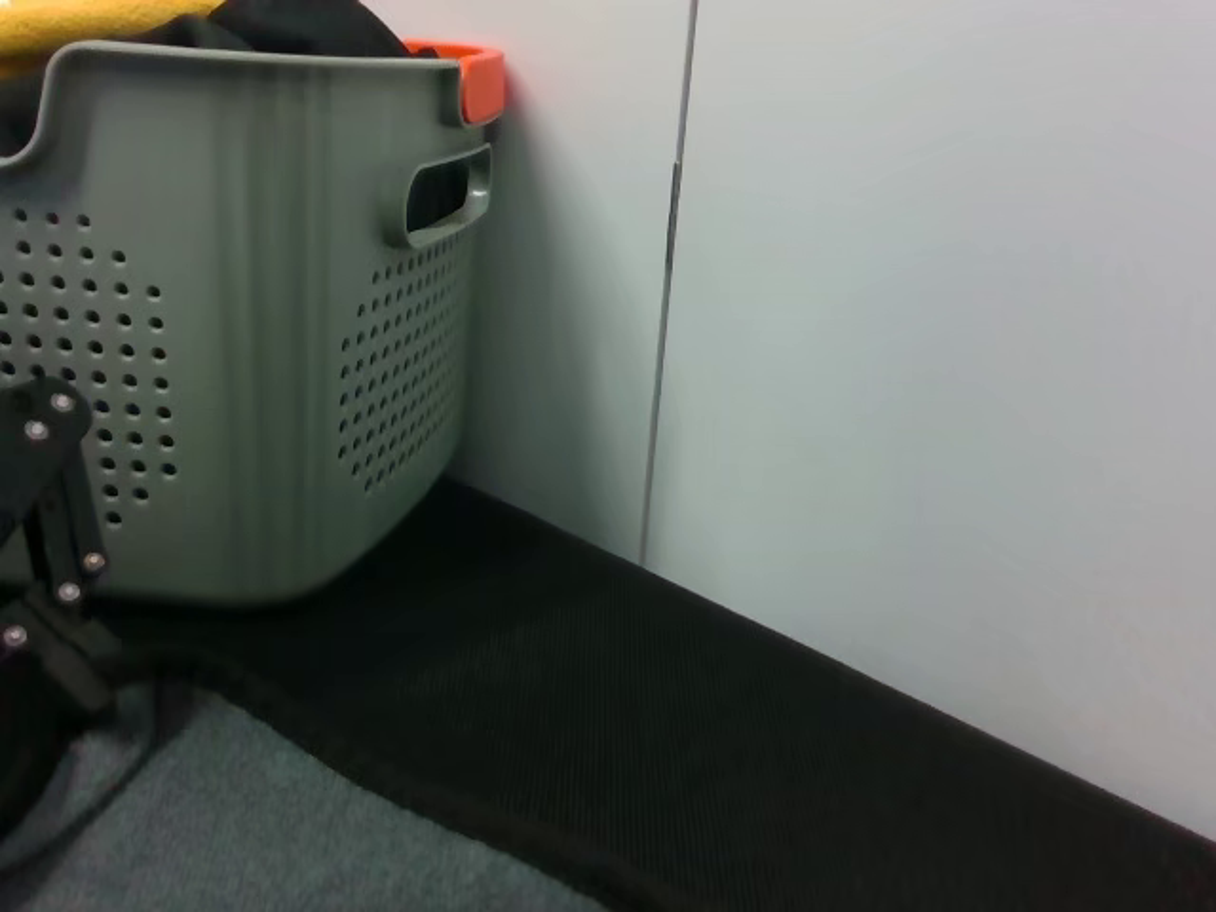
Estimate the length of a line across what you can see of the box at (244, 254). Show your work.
Actual size ≈ 18.7 cm
Endpoints: (229, 604), (254, 53)
Apparent size = sqrt((254 - 229)^2 + (604 - 53)^2) = 552 px
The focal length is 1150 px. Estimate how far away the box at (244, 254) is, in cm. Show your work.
Distance from the camera = focal length * actual size / apparent size = 1150 * 18.7 / 552 = 39.0 cm
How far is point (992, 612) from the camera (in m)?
0.417
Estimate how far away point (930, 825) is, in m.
0.347
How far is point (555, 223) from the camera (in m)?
0.531
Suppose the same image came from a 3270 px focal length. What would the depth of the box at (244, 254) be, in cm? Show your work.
Distance from the camera = focal length * actual size / apparent size = 3270 * 18.7 / 552 = 110.8 cm
